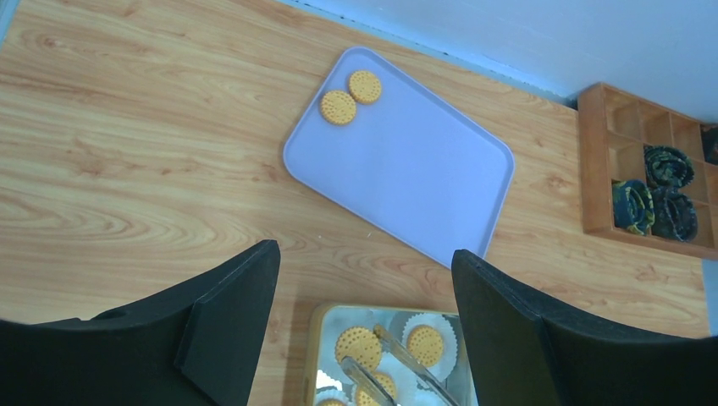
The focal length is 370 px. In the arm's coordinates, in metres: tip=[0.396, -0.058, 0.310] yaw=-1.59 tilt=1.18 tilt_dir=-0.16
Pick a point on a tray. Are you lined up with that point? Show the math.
Tray: pixel (406, 169)
Spot straight below the gripper: (277, 289)
Gap right in the picture ≈ 0.159 m
Gap up in the picture ≈ 0.168 m
Picture right, in the arm's axes = (cos(yaw), sin(yaw)) = (cos(-1.59), sin(-1.59)) = (-0.019, -1.000)
Picture up, in the arm's axes = (-sin(yaw), cos(yaw)) = (1.000, -0.019)
Move = gap right * picture right + gap up * picture up = 0.159 * (-0.019, -1.000) + 0.168 * (1.000, -0.019) = (0.165, -0.162) m
Goal = tip + move = (0.396, -0.058) + (0.165, -0.162) = (0.561, -0.220) m
Distance to move = sqrt(0.165^2 + (-0.162)^2) = 0.231 m
Lined up (within 0.02 m)? 0.231 >= 0.02, so no
